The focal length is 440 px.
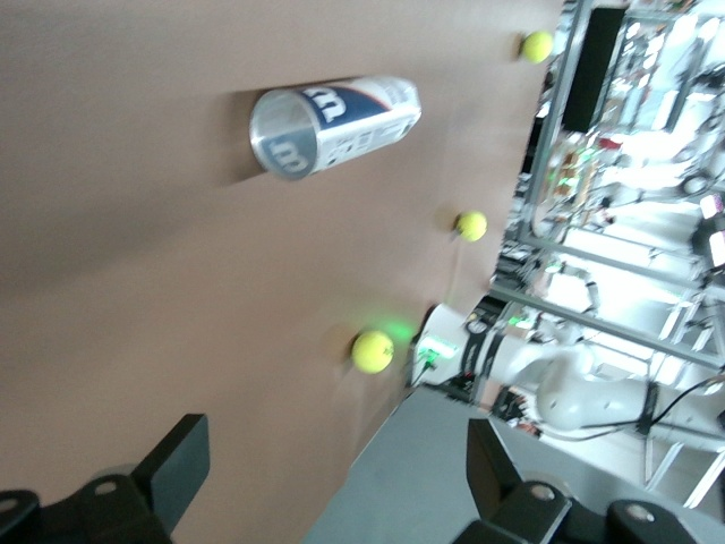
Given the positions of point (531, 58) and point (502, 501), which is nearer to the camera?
point (502, 501)

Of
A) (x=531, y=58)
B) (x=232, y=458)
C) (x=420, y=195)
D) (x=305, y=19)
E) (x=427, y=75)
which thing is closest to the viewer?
(x=305, y=19)

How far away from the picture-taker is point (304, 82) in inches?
16.91

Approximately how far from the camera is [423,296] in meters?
0.993

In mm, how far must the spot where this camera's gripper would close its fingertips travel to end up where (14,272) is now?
231

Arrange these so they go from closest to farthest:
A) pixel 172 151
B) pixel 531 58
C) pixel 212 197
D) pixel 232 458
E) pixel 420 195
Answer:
pixel 172 151 → pixel 212 197 → pixel 232 458 → pixel 420 195 → pixel 531 58

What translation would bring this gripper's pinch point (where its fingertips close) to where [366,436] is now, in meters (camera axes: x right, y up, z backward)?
(0.011, -0.286, -0.790)

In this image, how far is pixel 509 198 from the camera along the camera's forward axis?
1499 mm

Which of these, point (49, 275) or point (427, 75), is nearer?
point (49, 275)

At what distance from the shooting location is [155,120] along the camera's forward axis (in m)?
0.308

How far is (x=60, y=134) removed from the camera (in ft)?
0.848

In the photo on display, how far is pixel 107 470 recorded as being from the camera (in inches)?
14.40

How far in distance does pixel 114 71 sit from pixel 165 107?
4.1 cm

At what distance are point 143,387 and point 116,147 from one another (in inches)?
7.85

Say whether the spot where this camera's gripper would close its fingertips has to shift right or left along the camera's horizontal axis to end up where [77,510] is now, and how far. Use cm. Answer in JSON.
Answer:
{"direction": "left", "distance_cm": 5.6}

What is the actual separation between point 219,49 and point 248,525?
1.961ft

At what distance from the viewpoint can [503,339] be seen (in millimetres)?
1017

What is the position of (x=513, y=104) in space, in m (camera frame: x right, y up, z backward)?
(0.392, 0.457, -1.159)

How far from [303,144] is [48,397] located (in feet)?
0.885

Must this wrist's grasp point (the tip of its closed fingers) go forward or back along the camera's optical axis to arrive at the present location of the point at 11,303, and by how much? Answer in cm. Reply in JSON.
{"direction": "forward", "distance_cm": 10.0}

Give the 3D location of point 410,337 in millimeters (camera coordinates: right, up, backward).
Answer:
(102, -137, -1003)

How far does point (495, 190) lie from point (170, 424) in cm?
111.4

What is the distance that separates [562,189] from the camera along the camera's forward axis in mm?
2245

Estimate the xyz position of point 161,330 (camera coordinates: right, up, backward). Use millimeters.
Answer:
(-173, -45, -370)

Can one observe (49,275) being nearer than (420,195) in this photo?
Yes

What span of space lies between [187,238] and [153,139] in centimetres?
8.5

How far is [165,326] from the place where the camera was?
37.4 centimetres
